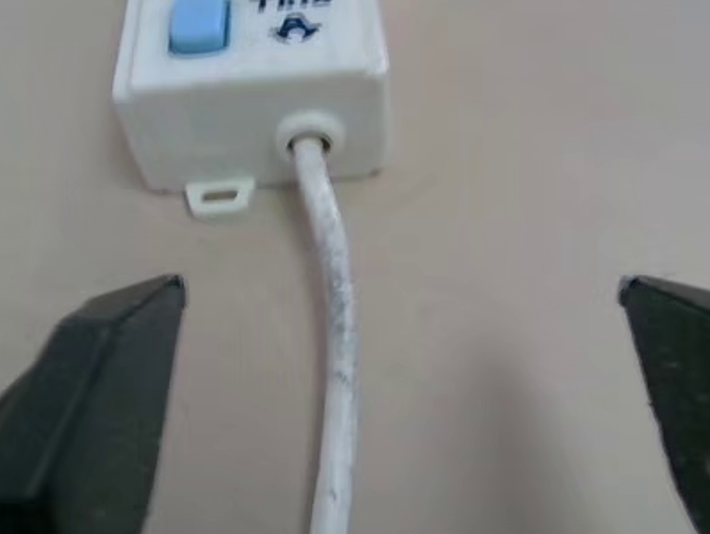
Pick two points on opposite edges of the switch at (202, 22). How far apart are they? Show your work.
True size ≈ 1.2 cm
Endpoints: (170, 22), (227, 22)
Apparent size = 227 - 170 = 57 px
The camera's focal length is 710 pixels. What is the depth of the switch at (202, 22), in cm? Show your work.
Distance = focal length · true size / apparent size = 710 · 1.2 / 57 = 14.9 cm
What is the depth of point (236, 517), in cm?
11.9
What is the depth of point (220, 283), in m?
0.148
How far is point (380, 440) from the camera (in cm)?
12.7
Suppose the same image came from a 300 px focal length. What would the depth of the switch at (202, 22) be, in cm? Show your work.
Distance = focal length · true size / apparent size = 300 · 1.2 / 57 = 6.3 cm
